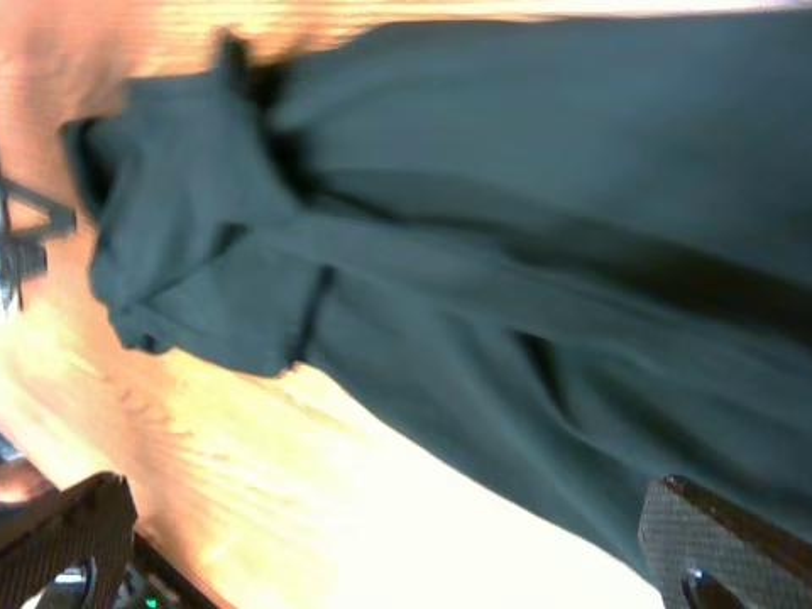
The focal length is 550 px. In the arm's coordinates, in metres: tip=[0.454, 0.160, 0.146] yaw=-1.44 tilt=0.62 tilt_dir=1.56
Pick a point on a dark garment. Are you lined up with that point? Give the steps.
Dark garment: at (570, 225)
Where the gripper would land, going straight down: (595, 303)
Offset right in the picture: about -0.016 m
Offset up in the picture: about 0.022 m
Picture right, in the arm's axes = (cos(yaw), sin(yaw)) = (cos(-1.44), sin(-1.44)) = (0.130, -0.991)
Picture up, in the arm's axes = (-sin(yaw), cos(yaw)) = (0.991, 0.130)
Move = offset right * picture right + offset up * picture up = -0.016 * (0.130, -0.991) + 0.022 * (0.991, 0.130) = (0.020, 0.019) m
New position = tip + move = (0.454, 0.160) + (0.020, 0.019) = (0.474, 0.179) m
Length of the move = sqrt(0.020^2 + 0.019^2) = 0.028 m
Lined up (within 0.02 m)? 0.028 >= 0.02, so no
